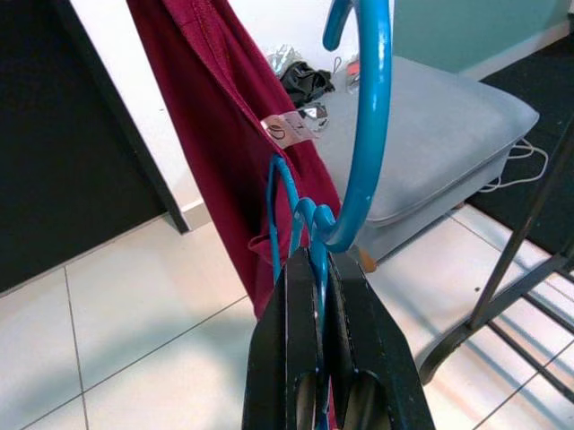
what is distance of point (399, 255) to the camera
Use millimeters. -> 1062 millimetres
Can you tell how far point (439, 114) is from the camera? Use millimeters. -> 885 millimetres
How far away does point (543, 374) sit from the point where this was shot? Use millimeters. -> 677 millimetres
